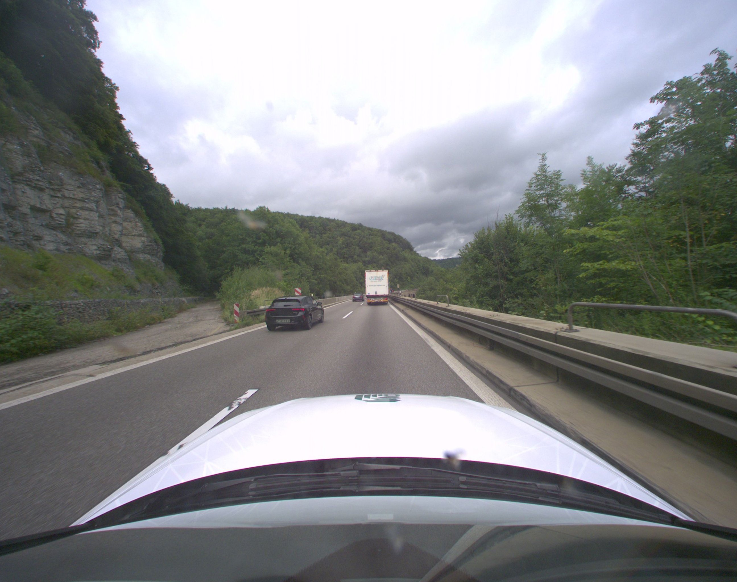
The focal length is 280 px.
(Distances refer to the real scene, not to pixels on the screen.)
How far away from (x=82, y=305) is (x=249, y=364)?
428 inches

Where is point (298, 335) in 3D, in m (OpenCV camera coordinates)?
(-2.78, 1.68, 10.15)

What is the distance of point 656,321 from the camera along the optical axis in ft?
24.6

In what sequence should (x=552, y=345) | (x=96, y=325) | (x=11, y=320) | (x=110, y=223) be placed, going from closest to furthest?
(x=552, y=345)
(x=11, y=320)
(x=96, y=325)
(x=110, y=223)

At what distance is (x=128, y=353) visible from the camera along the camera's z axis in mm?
8109

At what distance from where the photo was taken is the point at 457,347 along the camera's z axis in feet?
22.6

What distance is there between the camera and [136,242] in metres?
46.5

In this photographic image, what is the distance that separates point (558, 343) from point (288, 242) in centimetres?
5549

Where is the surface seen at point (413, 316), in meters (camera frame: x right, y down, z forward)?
(2.21, 1.50, 15.39)

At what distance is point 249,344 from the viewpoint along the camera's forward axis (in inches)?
354

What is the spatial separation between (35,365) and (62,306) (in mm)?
4690

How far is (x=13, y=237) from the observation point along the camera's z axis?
60.1ft

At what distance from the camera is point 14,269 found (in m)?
15.1

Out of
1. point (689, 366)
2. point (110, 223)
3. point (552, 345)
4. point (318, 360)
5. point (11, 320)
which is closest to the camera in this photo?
point (689, 366)

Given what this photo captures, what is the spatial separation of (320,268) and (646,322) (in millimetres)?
54611

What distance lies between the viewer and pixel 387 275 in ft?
97.1

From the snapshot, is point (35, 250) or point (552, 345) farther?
point (35, 250)

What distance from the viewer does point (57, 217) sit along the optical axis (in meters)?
24.9

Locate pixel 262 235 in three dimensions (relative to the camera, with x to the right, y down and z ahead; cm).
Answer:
(-2066, -985, 5119)

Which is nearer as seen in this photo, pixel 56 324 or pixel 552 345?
pixel 552 345

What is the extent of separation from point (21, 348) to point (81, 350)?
1.61m

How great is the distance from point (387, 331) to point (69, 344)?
11.4 m

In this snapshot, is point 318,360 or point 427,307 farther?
point 427,307
